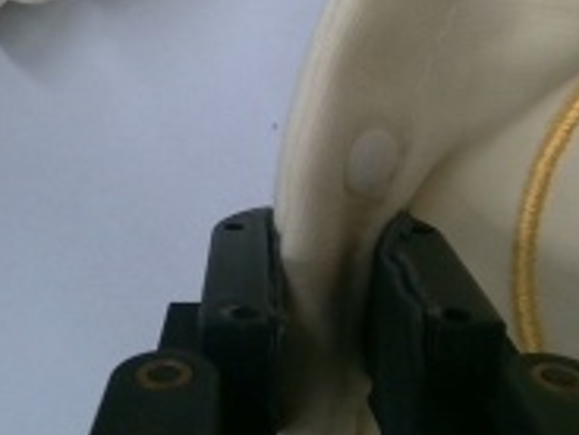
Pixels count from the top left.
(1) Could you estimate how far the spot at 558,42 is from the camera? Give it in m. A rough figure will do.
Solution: Around 0.09 m
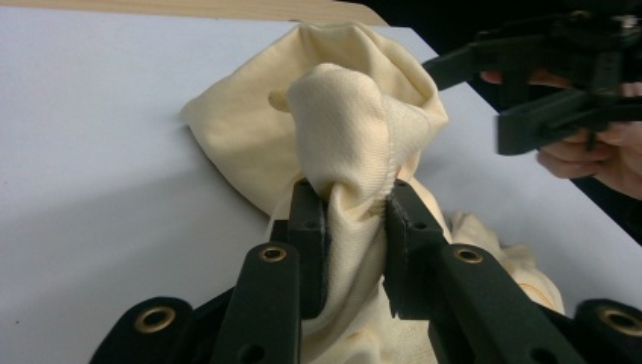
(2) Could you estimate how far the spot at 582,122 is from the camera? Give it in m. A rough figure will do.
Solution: Around 0.18 m
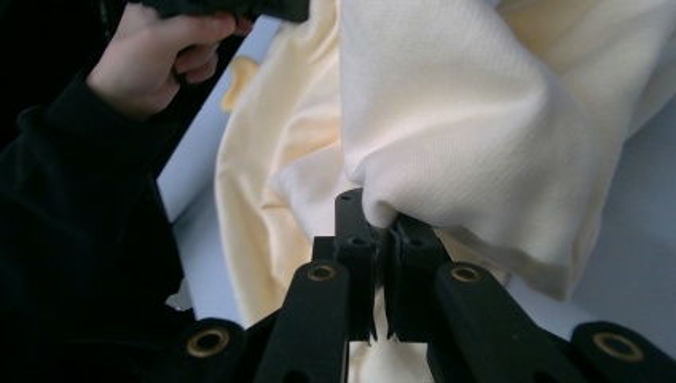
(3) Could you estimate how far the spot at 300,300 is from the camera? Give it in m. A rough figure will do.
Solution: Around 0.06 m
